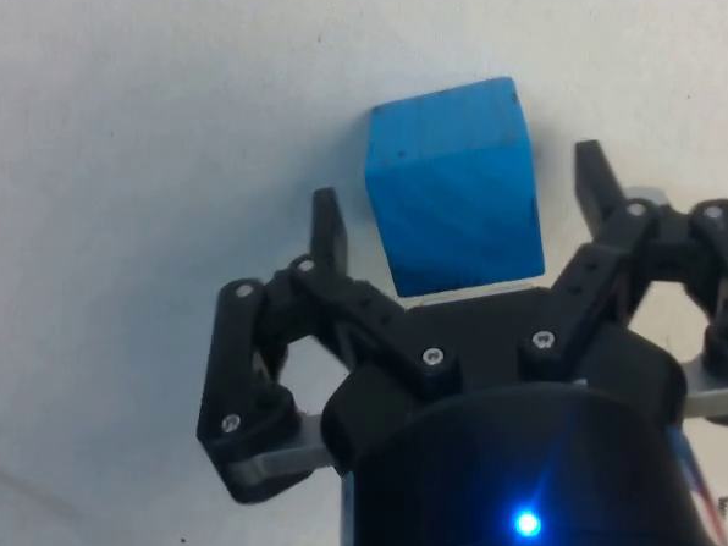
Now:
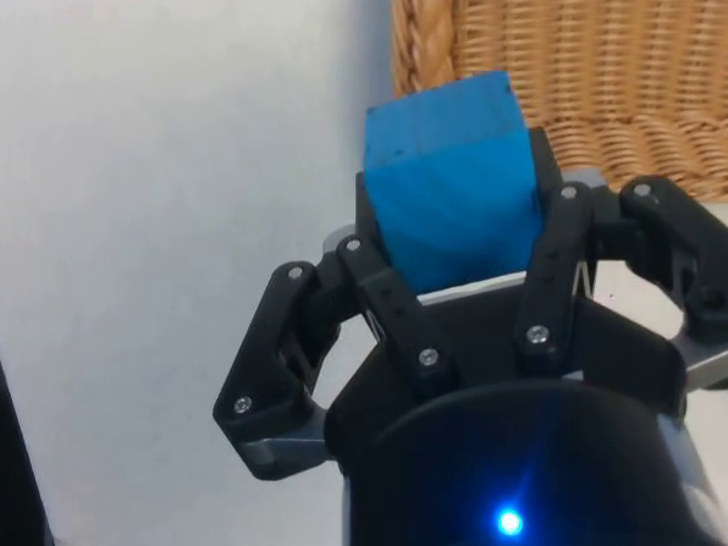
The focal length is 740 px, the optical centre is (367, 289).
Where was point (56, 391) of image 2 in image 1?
[23, 189]
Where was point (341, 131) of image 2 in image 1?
out of view
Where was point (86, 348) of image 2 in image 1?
[101, 123]
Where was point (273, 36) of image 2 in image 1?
out of view
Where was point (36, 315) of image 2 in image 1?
[18, 29]
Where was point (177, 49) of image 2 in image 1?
out of view
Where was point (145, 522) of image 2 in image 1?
[120, 433]
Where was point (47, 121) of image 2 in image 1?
out of view
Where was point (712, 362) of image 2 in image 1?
moved
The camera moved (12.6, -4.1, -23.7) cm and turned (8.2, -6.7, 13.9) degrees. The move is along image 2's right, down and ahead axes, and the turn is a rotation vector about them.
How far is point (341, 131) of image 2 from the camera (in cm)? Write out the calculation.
Match in image 1: out of view, so can't triangulate
Depth ≈ 44.3 cm
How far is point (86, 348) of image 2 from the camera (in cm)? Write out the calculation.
Match in image 1: (101, 123)
Lens distortion: small
With the camera's turn undone = (101, 123) rotated by (-8.2, 6.7, -13.9) degrees = (180, 289)
Parallax in x = 180 − 86 = 94 px
Pixels from centre = 180 − 367 = -187 px
Depth = (focal length × move right − pixels from centre × move ahead) / parallax = (740 × 12.6 − (-187) × (-23.7)) / 94 = (9324 − 4431.9) / 94 = 4892.1 / 94 = 52.0 cm
